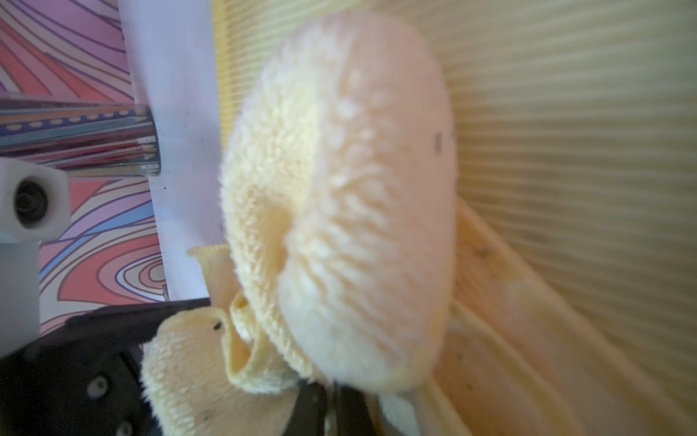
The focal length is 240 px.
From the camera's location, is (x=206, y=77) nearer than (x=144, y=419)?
No

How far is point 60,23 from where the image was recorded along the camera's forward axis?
344 millimetres

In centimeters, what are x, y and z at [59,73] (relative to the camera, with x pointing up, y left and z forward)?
(19.7, 40.6, 35.4)

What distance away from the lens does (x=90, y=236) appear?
1.350 feet

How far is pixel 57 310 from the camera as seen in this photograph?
405mm

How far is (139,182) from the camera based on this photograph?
44.6cm

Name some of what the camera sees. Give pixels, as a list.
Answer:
- cloth [339,188]

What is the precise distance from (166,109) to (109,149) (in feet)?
0.31

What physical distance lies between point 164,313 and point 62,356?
0.04 m

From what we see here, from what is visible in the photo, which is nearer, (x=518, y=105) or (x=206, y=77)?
(x=518, y=105)

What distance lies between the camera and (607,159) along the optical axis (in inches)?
1.60

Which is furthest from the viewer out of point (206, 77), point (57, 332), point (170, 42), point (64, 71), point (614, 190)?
point (64, 71)

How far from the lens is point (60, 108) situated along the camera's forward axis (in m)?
0.25

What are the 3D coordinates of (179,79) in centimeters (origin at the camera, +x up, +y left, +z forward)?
(10.4, 12.7, 19.5)

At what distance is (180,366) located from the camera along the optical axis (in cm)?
8.7

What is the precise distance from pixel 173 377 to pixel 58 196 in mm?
102

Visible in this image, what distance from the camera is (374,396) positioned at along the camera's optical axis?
6.7cm

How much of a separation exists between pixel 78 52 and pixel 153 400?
20.15 inches
